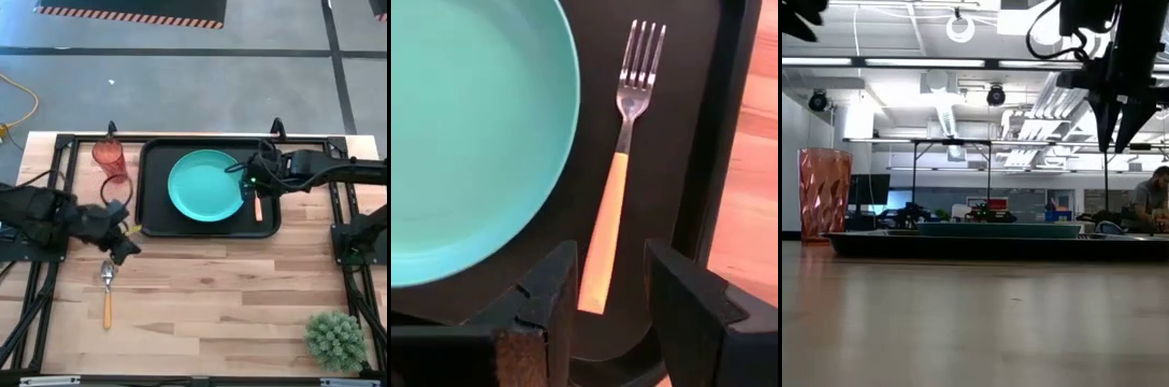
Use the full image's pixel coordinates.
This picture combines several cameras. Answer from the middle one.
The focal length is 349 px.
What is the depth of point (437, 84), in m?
0.258
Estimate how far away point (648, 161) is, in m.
0.253
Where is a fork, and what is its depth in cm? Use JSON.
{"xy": [619, 176], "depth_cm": 24.1}
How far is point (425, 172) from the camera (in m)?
0.255
